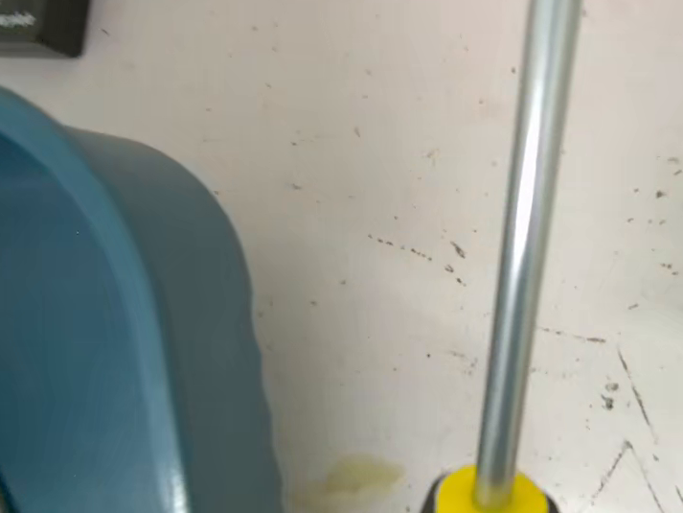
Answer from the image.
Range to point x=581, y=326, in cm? Approx. 17.1 cm
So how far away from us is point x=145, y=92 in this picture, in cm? Approx. 24.9 cm
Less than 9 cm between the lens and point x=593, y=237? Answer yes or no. No
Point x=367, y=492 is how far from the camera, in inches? Approx. 7.8 in
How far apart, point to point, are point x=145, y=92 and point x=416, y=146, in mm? Approx. 108 mm
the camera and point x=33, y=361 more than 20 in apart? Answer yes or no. No
